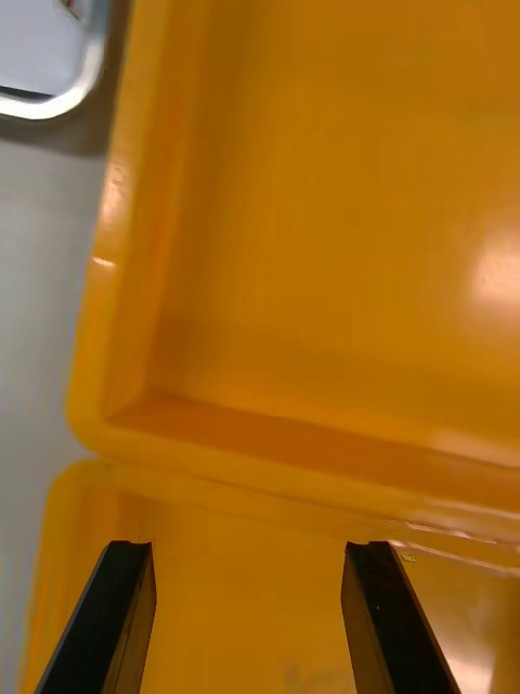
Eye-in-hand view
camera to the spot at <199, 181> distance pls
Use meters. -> around 0.25 m
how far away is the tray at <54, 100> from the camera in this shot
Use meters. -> around 0.22 m
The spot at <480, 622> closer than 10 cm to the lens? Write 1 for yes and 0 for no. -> 0
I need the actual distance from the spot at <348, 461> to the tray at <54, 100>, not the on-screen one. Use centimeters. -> around 24 cm
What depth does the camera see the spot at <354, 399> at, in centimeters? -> around 26 cm
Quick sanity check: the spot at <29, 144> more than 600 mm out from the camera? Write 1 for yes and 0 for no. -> 0
